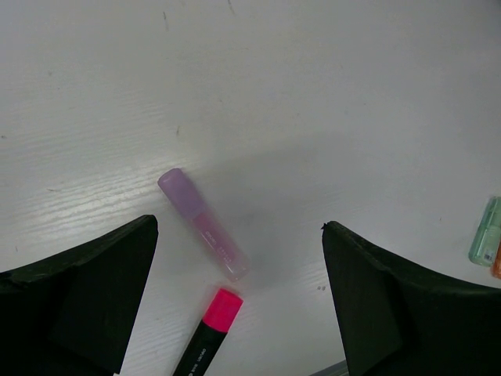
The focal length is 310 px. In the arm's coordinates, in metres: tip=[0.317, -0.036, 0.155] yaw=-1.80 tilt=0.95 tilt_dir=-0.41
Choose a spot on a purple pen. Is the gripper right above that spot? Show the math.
Purple pen: pixel (174, 183)
Where the gripper would land: (209, 215)
Error right in the image ≈ -0.030 m
Error up in the image ≈ 0.029 m
Image right, in the arm's axes = (cos(yaw), sin(yaw)) = (cos(-1.80), sin(-1.80)) = (-0.227, -0.974)
Image up, in the arm's axes = (-sin(yaw), cos(yaw)) = (0.974, -0.227)
Move = error right × image right + error up × image up = -0.030 × (-0.227, -0.974) + 0.029 × (0.974, -0.227) = (0.035, 0.023) m
Target = tip + move = (0.317, -0.036) + (0.035, 0.023) = (0.352, -0.013) m
Distance to move = √(0.035² + 0.023²) = 0.042 m
Lined up (within 0.02 m)? 0.042 ≥ 0.02, so no
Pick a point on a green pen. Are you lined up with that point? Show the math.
Green pen: pixel (482, 252)
Where the gripper would land: (209, 215)
Error right in the image ≈ 0.314 m
Error up in the image ≈ -0.043 m
Image right, in the arm's axes = (cos(yaw), sin(yaw)) = (cos(-1.80), sin(-1.80)) = (-0.227, -0.974)
Image up, in the arm's axes = (-sin(yaw), cos(yaw)) = (0.974, -0.227)
Move = error right × image right + error up × image up = 0.314 × (-0.227, -0.974) + (-0.043) × (0.974, -0.227) = (-0.113, -0.296) m
Target = tip + move = (0.317, -0.036) + (-0.113, -0.296) = (0.204, -0.332) m
Distance to move = √((-0.113)² + (-0.296)²) = 0.317 m
Lined up (within 0.02 m)? 0.317 ≥ 0.02, so no
